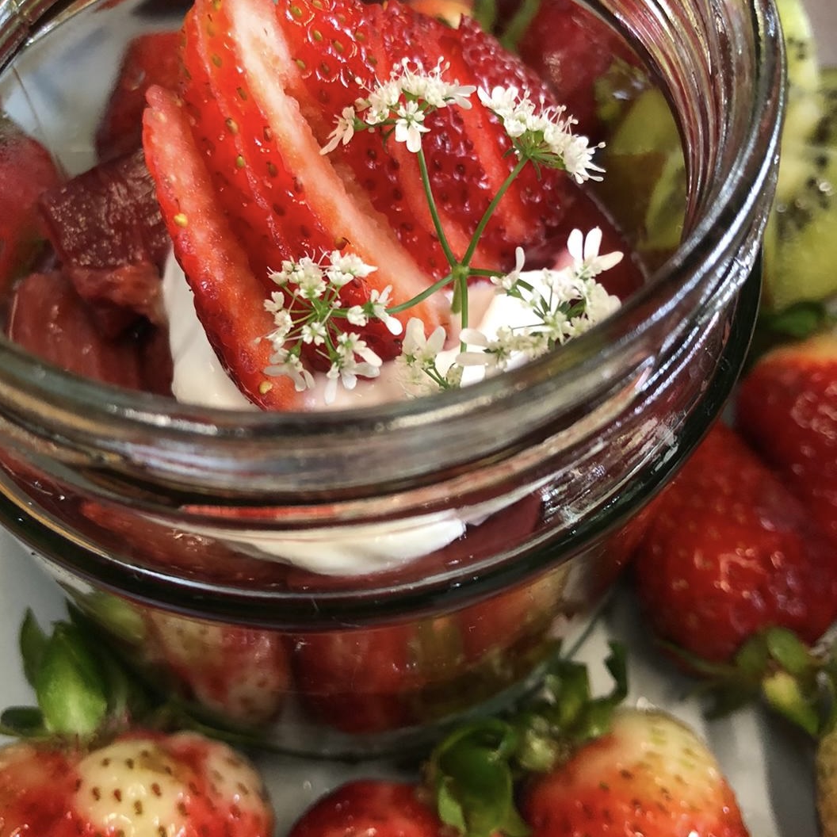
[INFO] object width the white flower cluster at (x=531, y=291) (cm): 3
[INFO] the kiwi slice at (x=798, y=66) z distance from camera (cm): 17
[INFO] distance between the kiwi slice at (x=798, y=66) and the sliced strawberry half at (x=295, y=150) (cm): 7
